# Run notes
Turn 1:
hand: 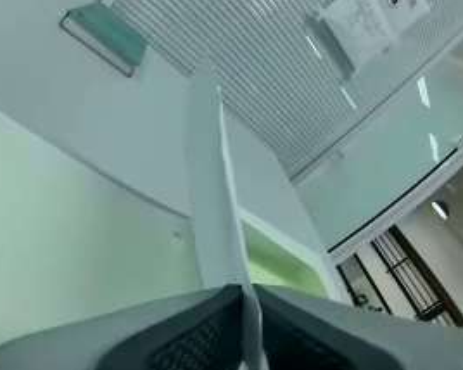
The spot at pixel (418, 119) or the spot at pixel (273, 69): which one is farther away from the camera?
The spot at pixel (418, 119).
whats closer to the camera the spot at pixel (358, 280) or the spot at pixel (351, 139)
The spot at pixel (351, 139).
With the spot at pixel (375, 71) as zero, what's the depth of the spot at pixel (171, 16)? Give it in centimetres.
-26.3cm.
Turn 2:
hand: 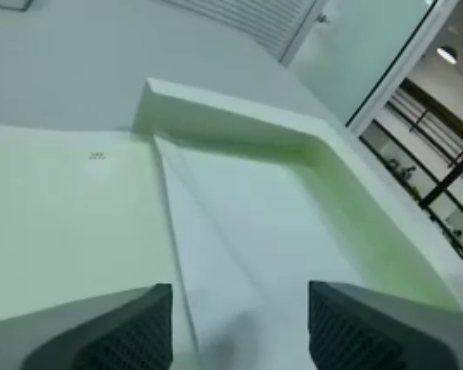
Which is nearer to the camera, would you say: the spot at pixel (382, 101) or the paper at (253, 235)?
The paper at (253, 235).
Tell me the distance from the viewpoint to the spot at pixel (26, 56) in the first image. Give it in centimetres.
27.5cm.
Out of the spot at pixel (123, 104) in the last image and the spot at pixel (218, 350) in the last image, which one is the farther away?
The spot at pixel (123, 104) in the last image.
